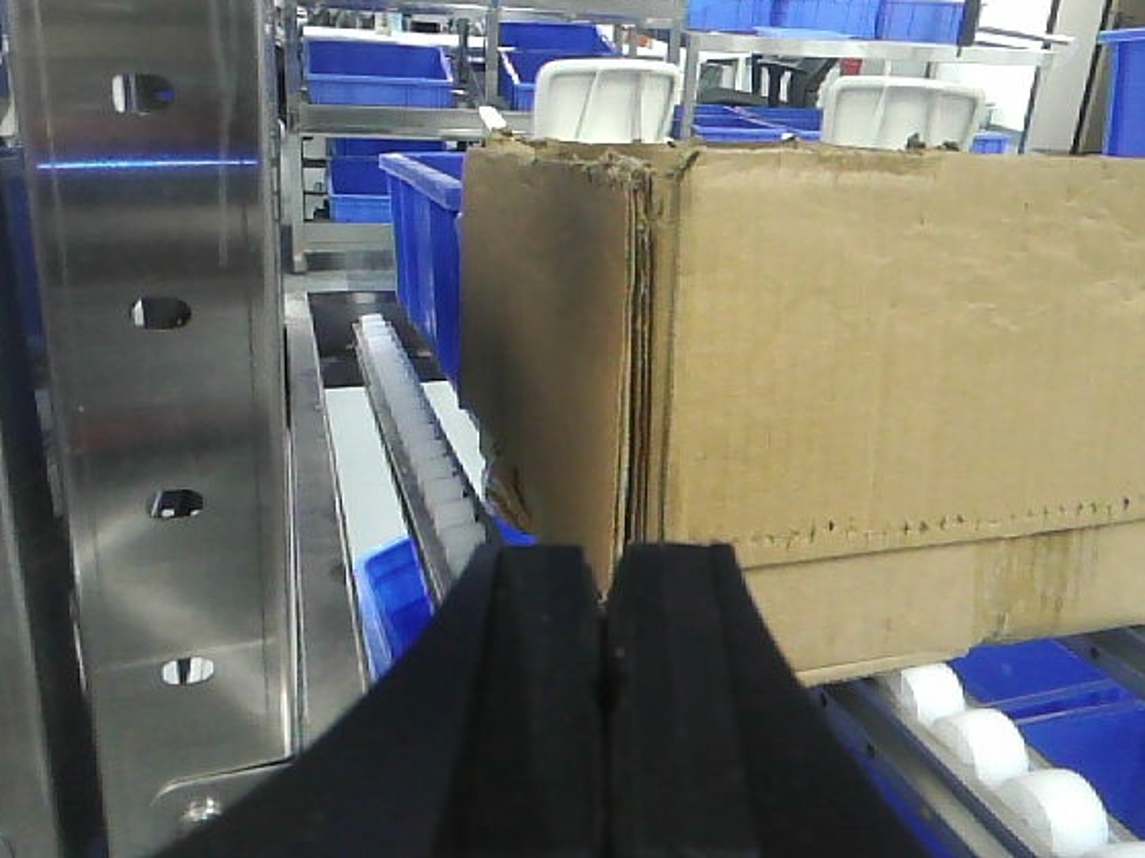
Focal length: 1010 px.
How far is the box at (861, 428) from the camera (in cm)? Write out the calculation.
Physical size ≈ 19.5 cm
Edges: (856, 671), (867, 151)
Size in the image = √((867 − 856)² + (671 − 151)²) = 520 px
Depth = focal length × physical size ÷ size in the image = 1010 × 19.5 ÷ 520 = 37.9 cm
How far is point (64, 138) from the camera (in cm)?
21.5
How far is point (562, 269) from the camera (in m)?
0.379
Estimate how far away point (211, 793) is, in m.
0.279
